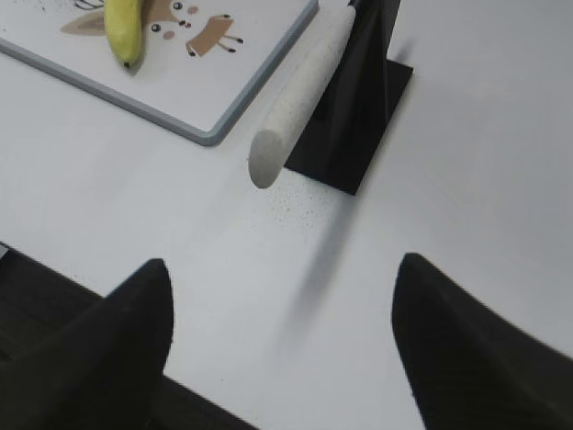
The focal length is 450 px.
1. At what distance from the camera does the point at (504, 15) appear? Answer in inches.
about 18.9 in
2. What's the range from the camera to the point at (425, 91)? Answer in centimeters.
about 43.1 cm
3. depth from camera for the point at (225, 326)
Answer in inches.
about 12.8 in
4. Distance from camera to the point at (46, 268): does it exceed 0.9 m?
nope
